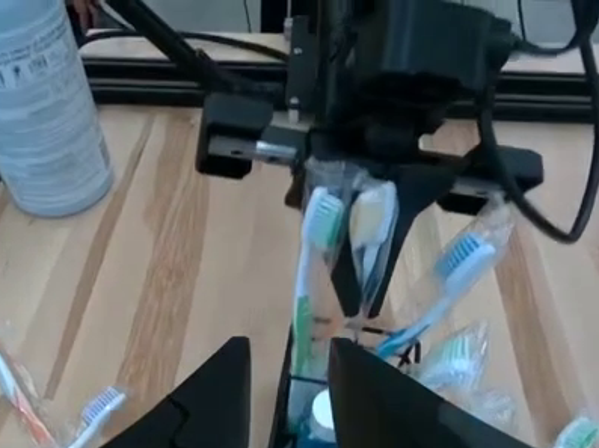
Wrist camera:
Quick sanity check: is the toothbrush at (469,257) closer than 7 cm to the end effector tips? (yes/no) No
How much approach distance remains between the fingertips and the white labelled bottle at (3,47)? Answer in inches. 11.5 in
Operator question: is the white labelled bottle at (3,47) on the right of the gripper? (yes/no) No
